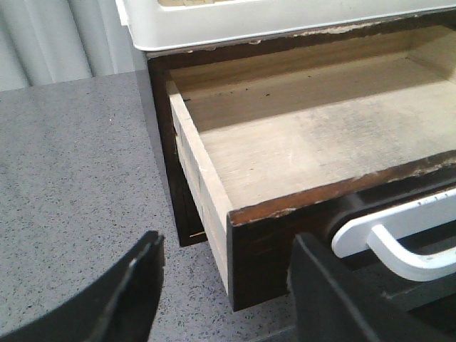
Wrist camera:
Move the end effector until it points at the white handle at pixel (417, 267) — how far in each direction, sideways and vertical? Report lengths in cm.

Go 8.9 cm right and 3.5 cm down.

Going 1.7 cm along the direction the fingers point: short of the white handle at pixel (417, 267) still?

Yes

